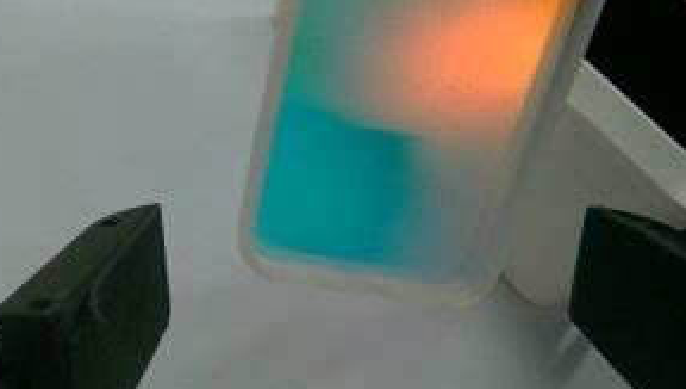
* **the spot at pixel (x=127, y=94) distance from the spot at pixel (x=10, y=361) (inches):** 7.7
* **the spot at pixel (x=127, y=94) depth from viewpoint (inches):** 9.4
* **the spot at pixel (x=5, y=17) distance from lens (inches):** 9.0
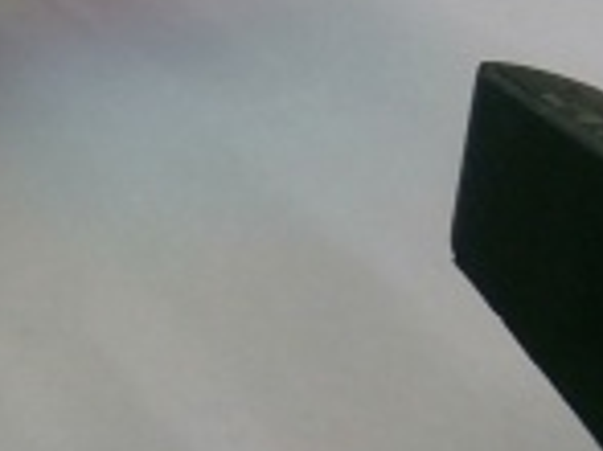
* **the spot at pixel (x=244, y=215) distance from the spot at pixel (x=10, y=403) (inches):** 3.0
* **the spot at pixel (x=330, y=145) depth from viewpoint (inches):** 9.8
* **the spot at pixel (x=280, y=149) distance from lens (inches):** 9.8
